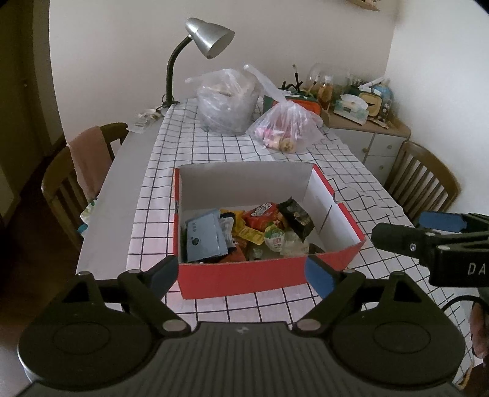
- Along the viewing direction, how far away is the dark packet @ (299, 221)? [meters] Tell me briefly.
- Seen from the camera, the dark packet @ (299, 221) lies at a depth of 0.380 meters.
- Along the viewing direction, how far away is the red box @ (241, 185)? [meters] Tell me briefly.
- Seen from the camera, the red box @ (241, 185) lies at a depth of 0.465 meters.
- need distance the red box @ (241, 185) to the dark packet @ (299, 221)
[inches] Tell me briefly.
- The distance from the red box @ (241, 185) to the dark packet @ (299, 221) is 5.8 inches.
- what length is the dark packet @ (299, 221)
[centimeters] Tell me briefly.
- The actual length of the dark packet @ (299, 221) is close to 7.4 centimeters.
